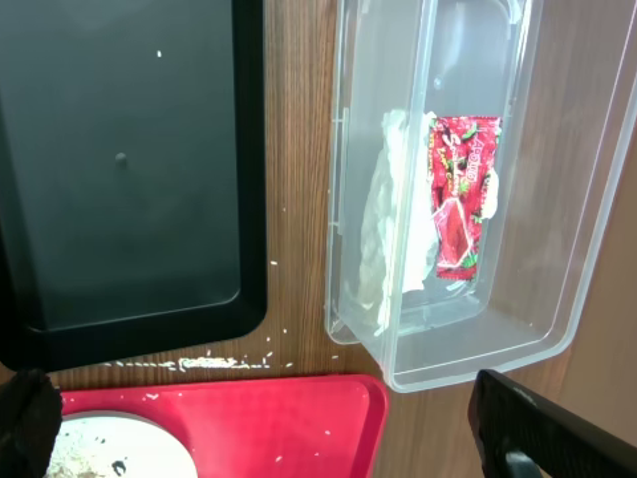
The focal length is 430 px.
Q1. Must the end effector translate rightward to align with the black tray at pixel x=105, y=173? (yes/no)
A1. no

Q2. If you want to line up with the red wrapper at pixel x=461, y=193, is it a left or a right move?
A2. That's right.

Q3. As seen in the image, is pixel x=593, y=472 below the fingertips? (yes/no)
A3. Yes.

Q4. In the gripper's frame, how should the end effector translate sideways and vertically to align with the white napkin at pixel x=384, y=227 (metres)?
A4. It's 0.084 metres right and 0.053 metres down.

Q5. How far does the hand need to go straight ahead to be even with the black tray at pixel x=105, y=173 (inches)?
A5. The black tray at pixel x=105, y=173: 8.5 inches.

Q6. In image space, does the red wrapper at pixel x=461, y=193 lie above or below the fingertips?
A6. In the image, the red wrapper at pixel x=461, y=193 is above the fingertips.

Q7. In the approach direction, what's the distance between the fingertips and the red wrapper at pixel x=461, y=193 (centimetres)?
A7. It's 25.6 centimetres.

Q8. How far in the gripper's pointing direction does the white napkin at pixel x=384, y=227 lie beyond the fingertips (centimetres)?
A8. The white napkin at pixel x=384, y=227 is 20.5 centimetres ahead.

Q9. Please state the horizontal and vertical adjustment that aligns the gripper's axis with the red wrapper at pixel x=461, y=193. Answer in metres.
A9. The gripper should go 0.157 metres right and 0.045 metres down.

